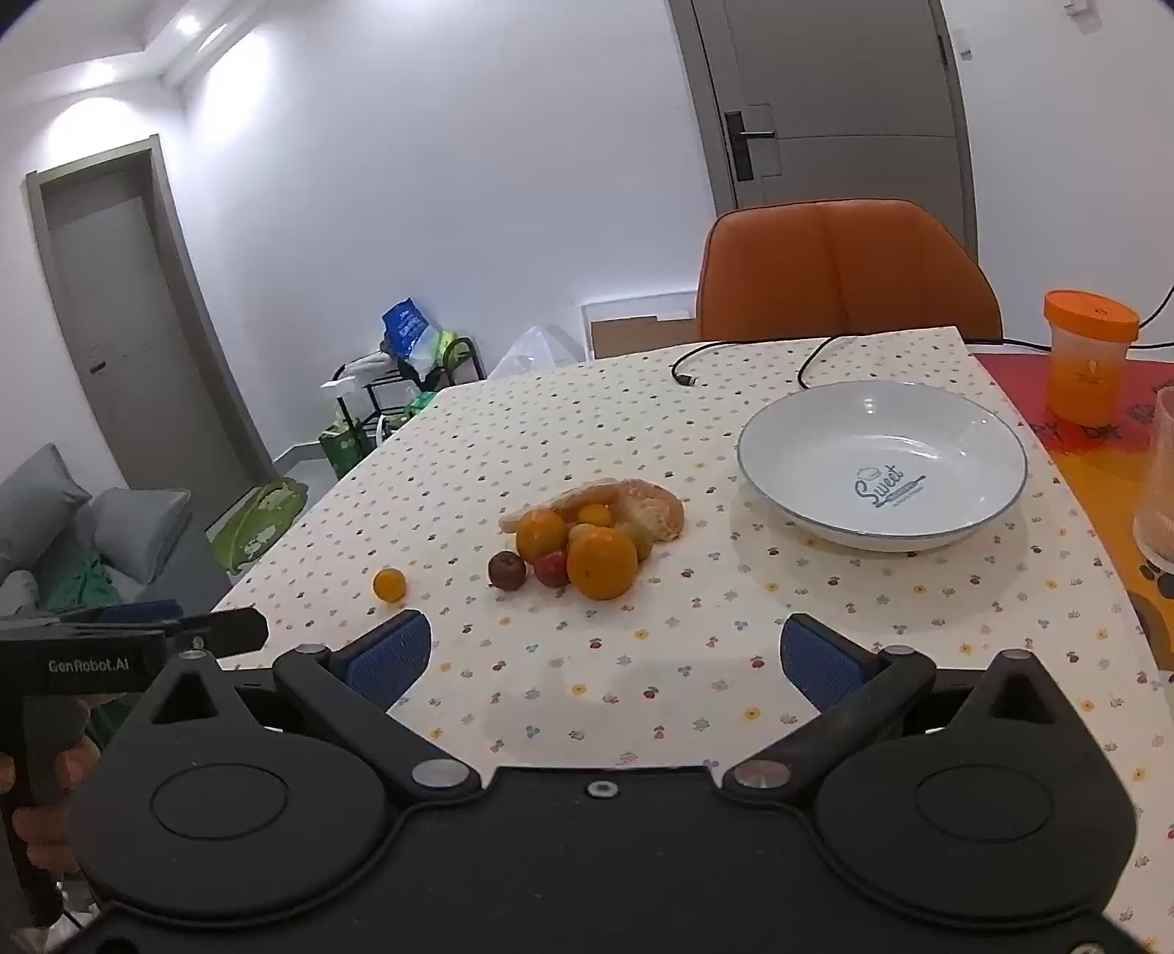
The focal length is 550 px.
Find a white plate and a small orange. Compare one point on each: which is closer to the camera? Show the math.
White plate: at (878, 465), depth ≈ 36.6 cm
Small orange: at (601, 561), depth ≈ 31.2 cm
Comparison: 31.2 < 36.6
Answer: small orange
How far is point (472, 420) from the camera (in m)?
0.623
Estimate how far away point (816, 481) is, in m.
0.367
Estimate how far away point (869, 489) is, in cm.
34.7
